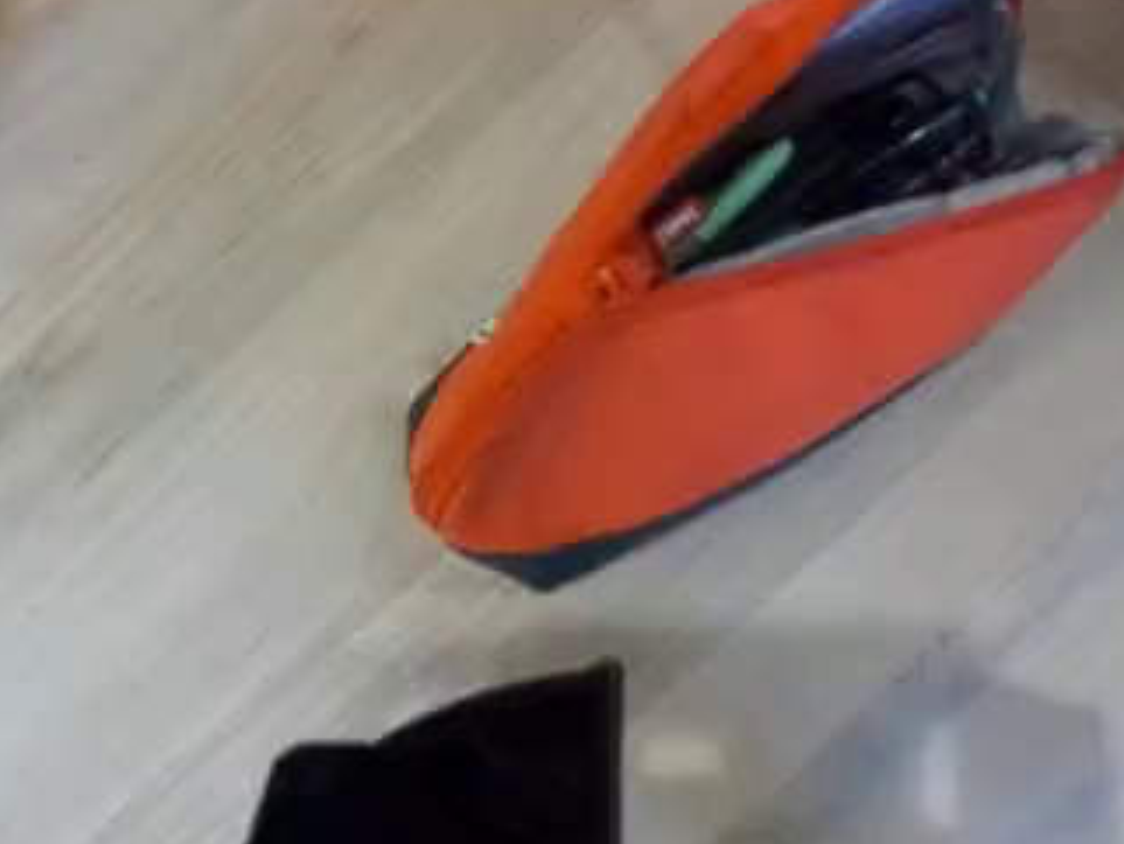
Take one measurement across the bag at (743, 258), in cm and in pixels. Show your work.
Real size ≈ 21.8 cm
Edge pixels: (410, 494), (1022, 61)
Size in the image = √((1022 − 410)² + (494 − 61)²) = 750 px
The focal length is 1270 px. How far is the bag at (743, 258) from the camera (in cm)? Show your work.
Depth = focal length × real size ÷ size in the image = 1270 × 21.8 ÷ 750 = 36.9 cm
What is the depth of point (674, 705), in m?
0.411
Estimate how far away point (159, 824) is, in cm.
41.2
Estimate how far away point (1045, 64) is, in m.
0.428
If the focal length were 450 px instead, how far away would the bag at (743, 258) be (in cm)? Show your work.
Depth = focal length × real size ÷ size in the image = 450 × 21.8 ÷ 750 = 13.1 cm
